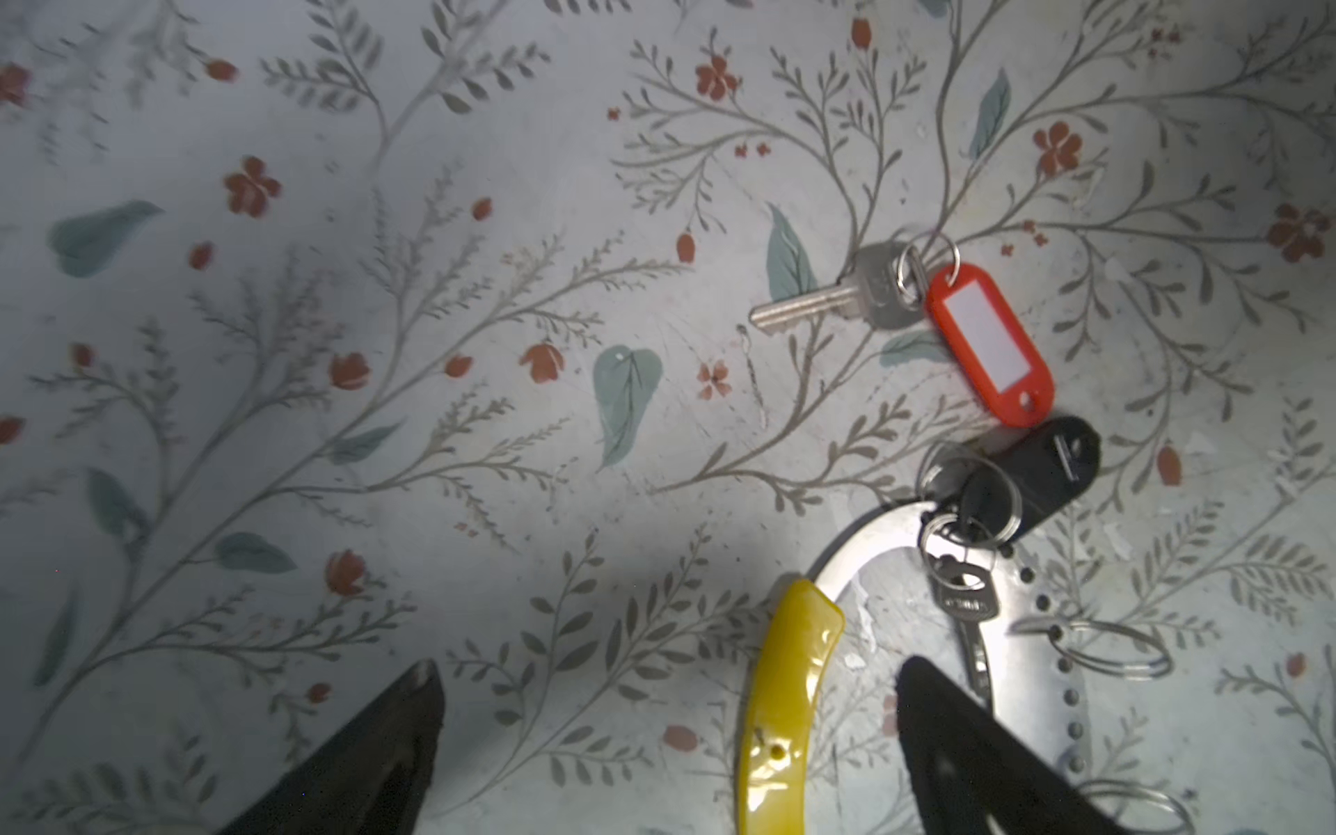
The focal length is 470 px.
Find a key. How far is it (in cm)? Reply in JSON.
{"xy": [865, 297], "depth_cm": 13.7}
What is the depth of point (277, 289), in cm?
13.7
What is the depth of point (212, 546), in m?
0.131
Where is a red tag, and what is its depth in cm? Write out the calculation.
Position in the image: (995, 352)
Edges: (943, 269), (1039, 422)
Span in pixels = √((1039 - 943)² + (422 - 269)²) = 181 px
Real span ≈ 4.9 cm
Distance from the camera = focal length · real span / span in pixels = 470 · 4.9 / 181 = 12.7 cm
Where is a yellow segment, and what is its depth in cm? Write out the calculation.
Position in the image: (804, 627)
Edges: (749, 702), (813, 715)
Span in pixels = √((813 - 749)² + (715 - 702)²) = 65 px
Real span ≈ 1.7 cm
Distance from the camera = focal length · real span / span in pixels = 470 · 1.7 / 65 = 12.3 cm
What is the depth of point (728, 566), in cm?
13.2
